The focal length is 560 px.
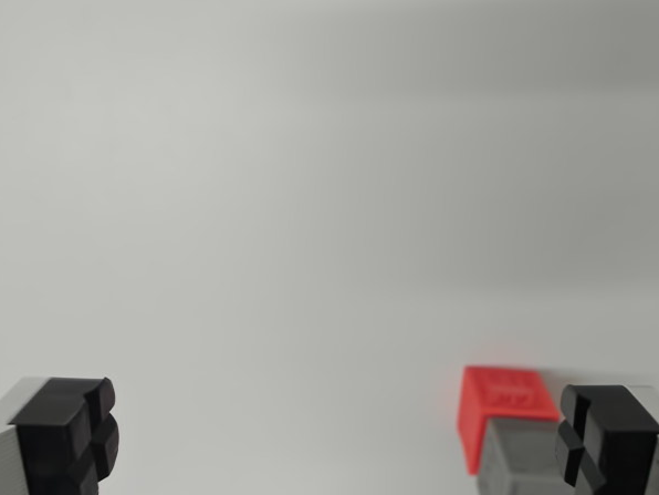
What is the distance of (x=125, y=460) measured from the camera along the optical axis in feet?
1.516

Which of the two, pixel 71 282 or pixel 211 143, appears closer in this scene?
pixel 211 143

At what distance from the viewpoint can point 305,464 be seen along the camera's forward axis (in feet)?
1.492

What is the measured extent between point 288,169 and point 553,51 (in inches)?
7.23

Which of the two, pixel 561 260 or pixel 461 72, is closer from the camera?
pixel 461 72

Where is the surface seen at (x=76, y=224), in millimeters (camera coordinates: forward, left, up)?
(401, 177, 16)

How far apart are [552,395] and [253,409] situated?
0.229 metres

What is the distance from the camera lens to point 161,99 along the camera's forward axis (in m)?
0.370

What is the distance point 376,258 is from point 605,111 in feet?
0.578

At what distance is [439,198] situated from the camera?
37.9cm

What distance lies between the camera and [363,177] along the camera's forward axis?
37.8 centimetres

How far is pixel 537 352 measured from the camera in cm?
41.2

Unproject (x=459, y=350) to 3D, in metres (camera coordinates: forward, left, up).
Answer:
(0.415, -0.097, -0.077)

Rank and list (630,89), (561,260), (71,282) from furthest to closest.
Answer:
(71,282)
(561,260)
(630,89)

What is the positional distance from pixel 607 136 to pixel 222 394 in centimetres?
33.1

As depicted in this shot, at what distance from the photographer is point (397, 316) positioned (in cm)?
40.9

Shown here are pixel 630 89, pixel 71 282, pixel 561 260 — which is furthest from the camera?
pixel 71 282

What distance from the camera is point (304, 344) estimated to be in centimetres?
42.1

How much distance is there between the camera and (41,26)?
360 millimetres

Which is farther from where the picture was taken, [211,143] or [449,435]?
[449,435]

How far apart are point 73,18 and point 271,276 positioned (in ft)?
0.679

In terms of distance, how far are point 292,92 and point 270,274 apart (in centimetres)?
12.7

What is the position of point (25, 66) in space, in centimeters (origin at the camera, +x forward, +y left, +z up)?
(36.9, 19.5, 11.6)
